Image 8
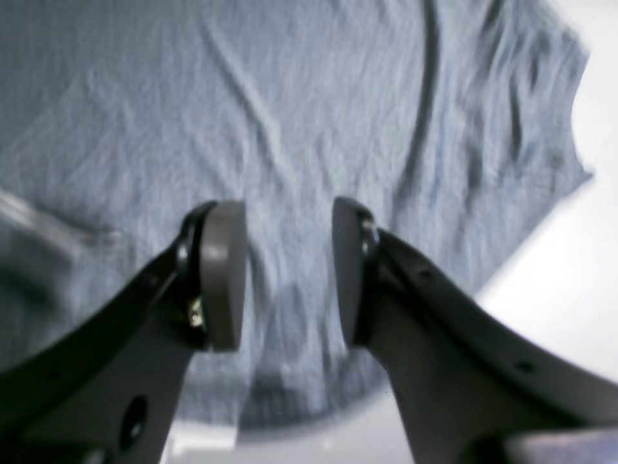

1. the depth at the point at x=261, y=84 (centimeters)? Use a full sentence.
The point at x=261, y=84 appears at a camera distance of 32.6 cm.
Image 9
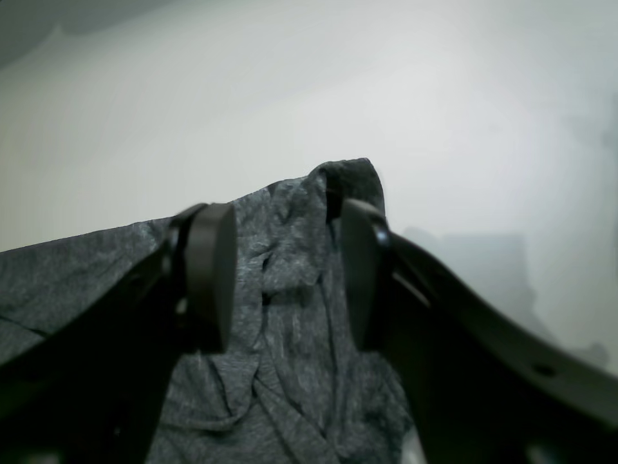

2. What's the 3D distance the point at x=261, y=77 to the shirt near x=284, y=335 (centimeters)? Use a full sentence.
Measured point to point, the point at x=261, y=77 and the shirt near x=284, y=335 are 23.3 cm apart.
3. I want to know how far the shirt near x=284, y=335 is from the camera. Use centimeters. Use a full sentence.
From the look of it, the shirt near x=284, y=335 is 25.4 cm from the camera.
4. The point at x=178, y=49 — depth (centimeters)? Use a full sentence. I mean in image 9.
The point at x=178, y=49 has a depth from the camera of 36.6 cm.
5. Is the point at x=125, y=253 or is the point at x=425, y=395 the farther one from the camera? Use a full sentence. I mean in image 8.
Depth comparison of the point at x=125, y=253 and the point at x=425, y=395: the farther is the point at x=125, y=253.
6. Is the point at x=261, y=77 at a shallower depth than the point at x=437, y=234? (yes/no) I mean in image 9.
no
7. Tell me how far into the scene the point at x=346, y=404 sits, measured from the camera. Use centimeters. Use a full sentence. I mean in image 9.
The depth of the point at x=346, y=404 is 23.2 cm.
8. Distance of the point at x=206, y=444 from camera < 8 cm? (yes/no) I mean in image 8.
no
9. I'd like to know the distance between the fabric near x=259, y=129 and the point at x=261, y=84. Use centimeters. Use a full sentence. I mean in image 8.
The segment joining the fabric near x=259, y=129 and the point at x=261, y=84 has a length of 5.5 cm.
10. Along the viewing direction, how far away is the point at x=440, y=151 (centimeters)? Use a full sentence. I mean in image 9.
From the lens, the point at x=440, y=151 is about 27.7 cm away.
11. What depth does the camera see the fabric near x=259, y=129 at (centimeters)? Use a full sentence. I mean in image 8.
Along the camera's viewing axis, the fabric near x=259, y=129 is 30.2 cm out.
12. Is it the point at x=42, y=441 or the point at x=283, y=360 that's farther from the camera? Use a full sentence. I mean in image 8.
Ranking the point at x=42, y=441 and the point at x=283, y=360 by depth, the farther comes out as the point at x=283, y=360.
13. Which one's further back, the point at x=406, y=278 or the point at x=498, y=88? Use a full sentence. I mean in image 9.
Of the point at x=406, y=278 and the point at x=498, y=88, the more remote from the camera is the point at x=498, y=88.
